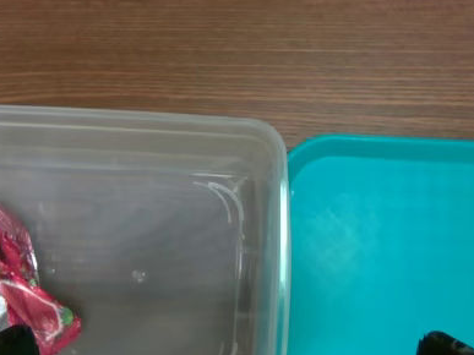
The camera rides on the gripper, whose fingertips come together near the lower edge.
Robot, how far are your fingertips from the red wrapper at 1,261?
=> It measures 23.2 cm.
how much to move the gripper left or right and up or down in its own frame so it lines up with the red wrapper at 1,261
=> It's 15.5 cm left and 7.9 cm down in the gripper's frame.
